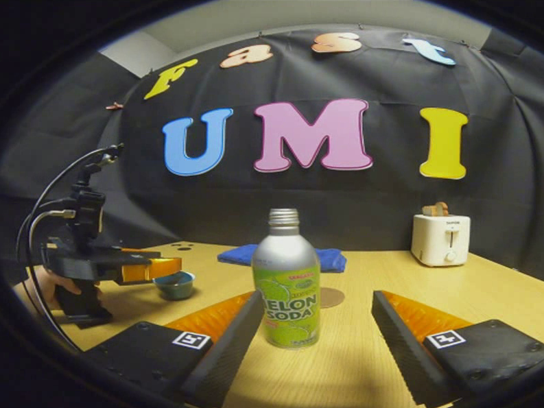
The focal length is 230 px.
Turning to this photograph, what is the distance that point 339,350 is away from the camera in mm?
183

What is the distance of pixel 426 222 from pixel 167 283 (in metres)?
0.607

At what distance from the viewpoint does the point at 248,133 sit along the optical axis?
72.8 centimetres

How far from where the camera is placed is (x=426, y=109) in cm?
52.2

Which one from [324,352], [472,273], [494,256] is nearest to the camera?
[324,352]

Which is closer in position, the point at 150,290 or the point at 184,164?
the point at 150,290

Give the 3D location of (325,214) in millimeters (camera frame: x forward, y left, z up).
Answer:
(680, -172, -40)

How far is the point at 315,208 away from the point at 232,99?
0.567 meters

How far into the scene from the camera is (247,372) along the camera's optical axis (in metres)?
0.156

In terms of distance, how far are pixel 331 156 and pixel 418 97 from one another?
407mm

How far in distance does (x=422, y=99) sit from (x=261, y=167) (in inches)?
24.93

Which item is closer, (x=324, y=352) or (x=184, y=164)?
(x=324, y=352)

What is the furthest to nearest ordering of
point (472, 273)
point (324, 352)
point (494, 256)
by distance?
point (494, 256) → point (472, 273) → point (324, 352)

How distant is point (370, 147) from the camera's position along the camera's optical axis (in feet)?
1.999

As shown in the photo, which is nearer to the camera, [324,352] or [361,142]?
[324,352]

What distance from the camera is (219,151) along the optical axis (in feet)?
2.485

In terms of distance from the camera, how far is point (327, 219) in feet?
2.228

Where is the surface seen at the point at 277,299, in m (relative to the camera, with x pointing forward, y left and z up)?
(0.191, -0.002, -0.104)

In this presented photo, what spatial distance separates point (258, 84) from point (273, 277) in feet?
2.559

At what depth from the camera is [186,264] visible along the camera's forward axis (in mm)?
577

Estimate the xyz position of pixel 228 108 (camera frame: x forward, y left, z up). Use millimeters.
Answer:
(743, 186, 413)

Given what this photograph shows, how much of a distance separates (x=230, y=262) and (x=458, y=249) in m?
0.627

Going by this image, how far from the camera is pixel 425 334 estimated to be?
6.9 cm
